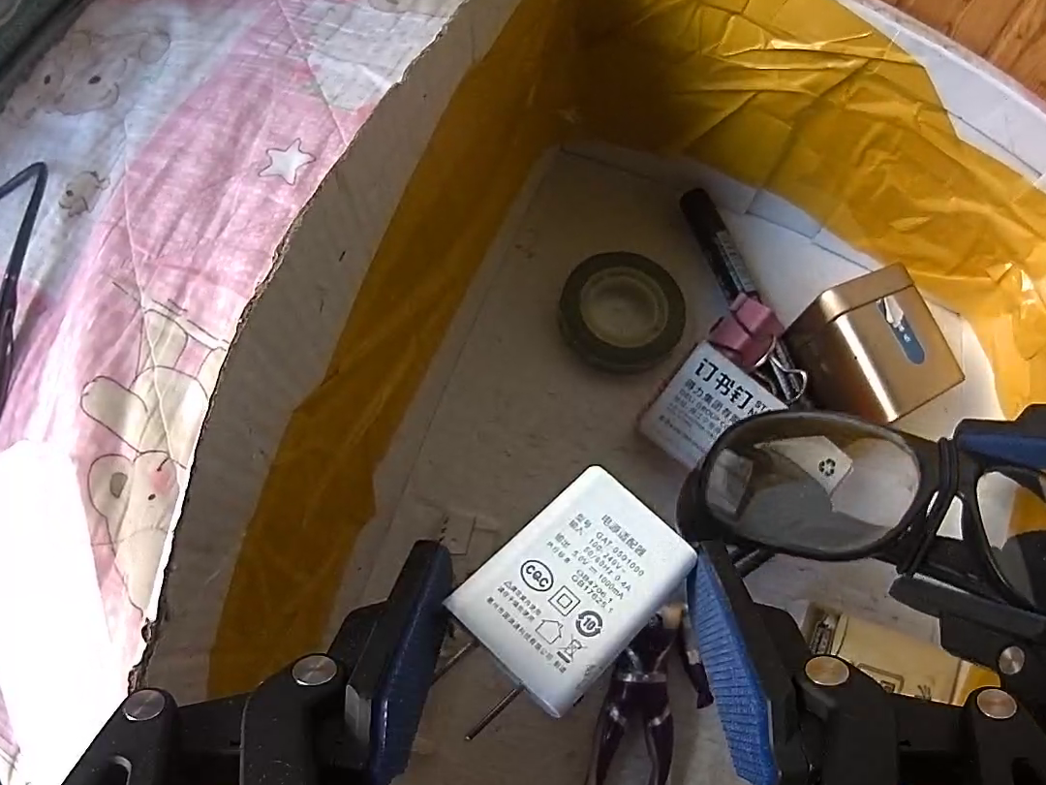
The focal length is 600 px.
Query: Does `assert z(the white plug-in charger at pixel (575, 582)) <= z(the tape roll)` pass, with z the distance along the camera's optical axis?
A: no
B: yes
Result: B
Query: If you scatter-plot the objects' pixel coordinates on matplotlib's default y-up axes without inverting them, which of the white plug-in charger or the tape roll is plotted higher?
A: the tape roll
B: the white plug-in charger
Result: B
